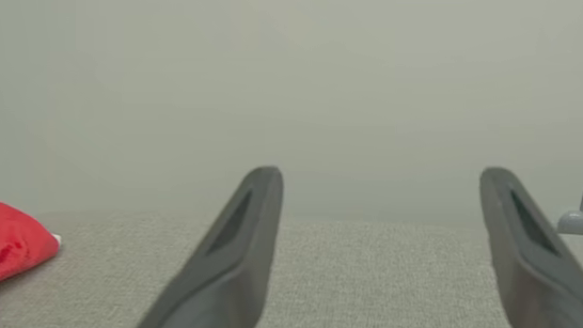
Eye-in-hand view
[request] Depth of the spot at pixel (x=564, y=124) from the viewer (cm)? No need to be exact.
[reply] 63
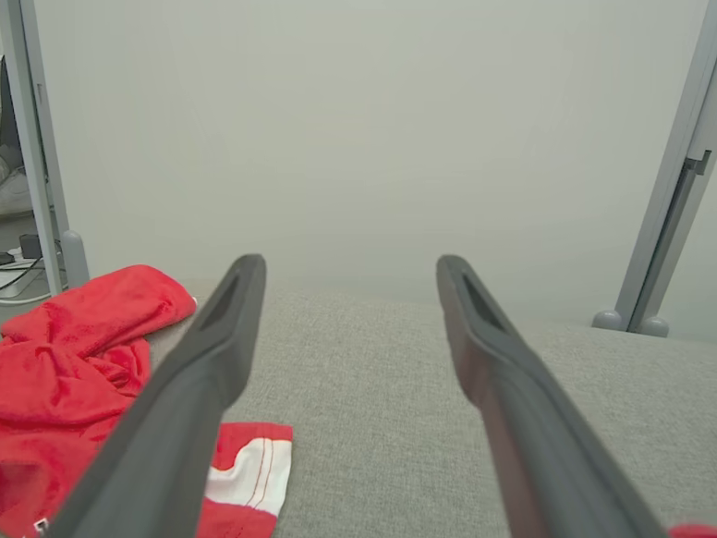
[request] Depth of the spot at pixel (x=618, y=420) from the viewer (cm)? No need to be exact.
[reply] 31
